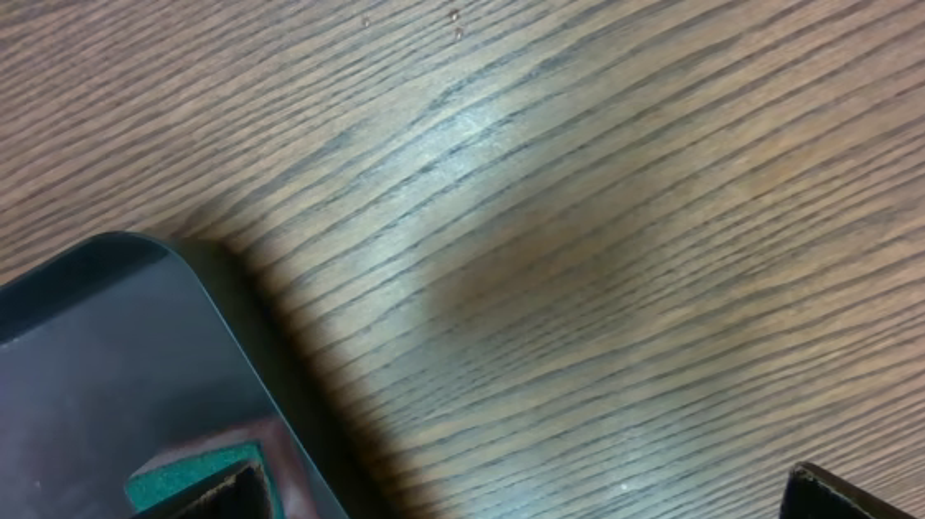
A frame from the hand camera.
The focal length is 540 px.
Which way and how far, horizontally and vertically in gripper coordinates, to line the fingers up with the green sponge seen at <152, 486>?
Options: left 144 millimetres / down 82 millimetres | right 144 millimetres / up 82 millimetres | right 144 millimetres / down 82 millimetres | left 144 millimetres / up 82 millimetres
left 144 millimetres / down 82 millimetres
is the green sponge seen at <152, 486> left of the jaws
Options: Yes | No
Yes
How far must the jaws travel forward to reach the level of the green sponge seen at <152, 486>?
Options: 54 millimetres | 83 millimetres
83 millimetres
